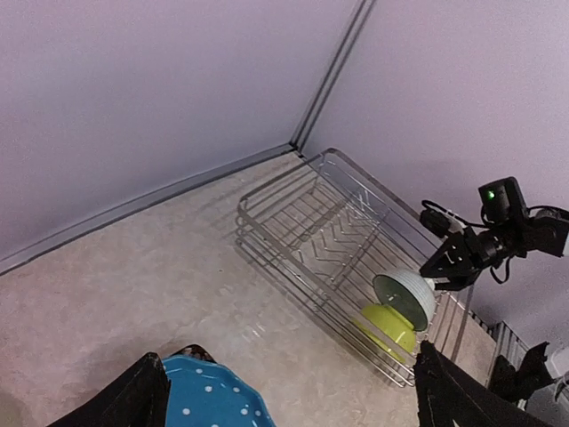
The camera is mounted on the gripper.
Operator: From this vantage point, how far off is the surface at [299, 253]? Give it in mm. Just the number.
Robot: 568
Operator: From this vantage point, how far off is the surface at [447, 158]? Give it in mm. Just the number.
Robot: 619
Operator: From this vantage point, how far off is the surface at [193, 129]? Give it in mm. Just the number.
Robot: 526
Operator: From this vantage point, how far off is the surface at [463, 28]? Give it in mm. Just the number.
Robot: 486
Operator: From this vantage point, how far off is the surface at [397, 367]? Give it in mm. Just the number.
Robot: 469
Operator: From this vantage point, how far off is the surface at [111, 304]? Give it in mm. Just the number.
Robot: 378
